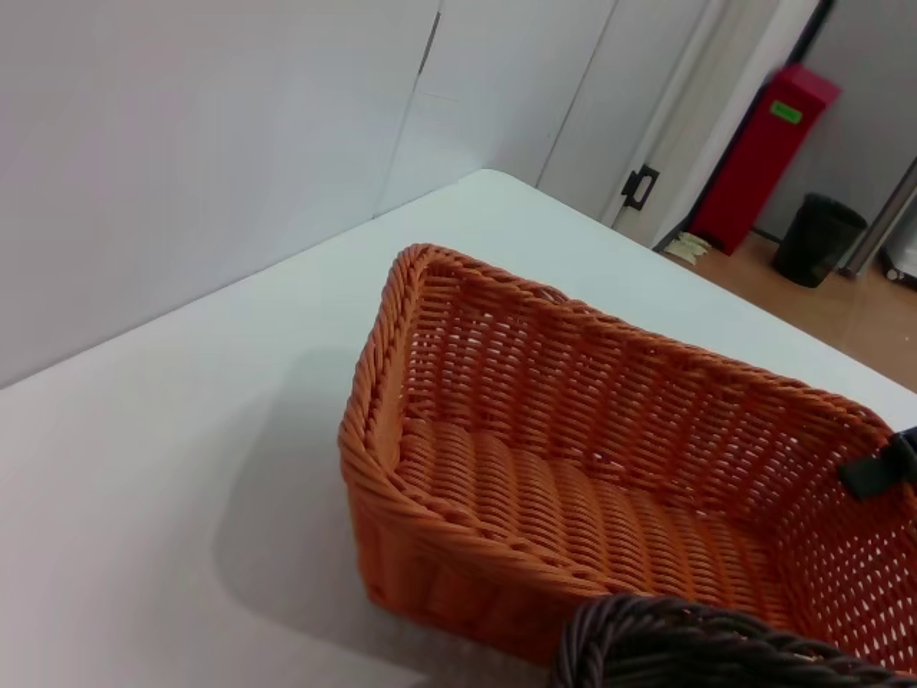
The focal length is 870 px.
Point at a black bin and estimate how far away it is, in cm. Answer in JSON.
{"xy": [817, 237], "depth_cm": 330.4}
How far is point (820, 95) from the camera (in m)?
3.087
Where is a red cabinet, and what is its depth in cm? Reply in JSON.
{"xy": [767, 152], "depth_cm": 319.5}
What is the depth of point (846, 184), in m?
3.393
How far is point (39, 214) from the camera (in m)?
0.381
